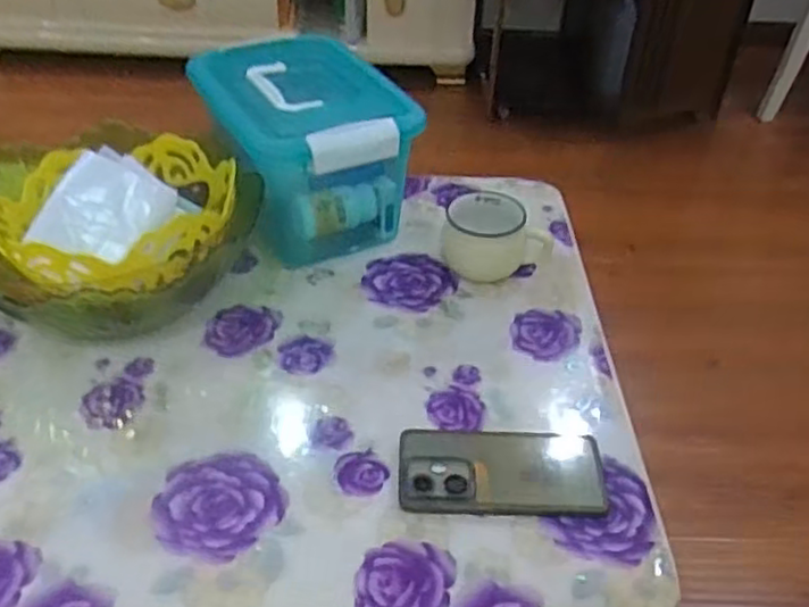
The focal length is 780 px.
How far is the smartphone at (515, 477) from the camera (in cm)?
61.4
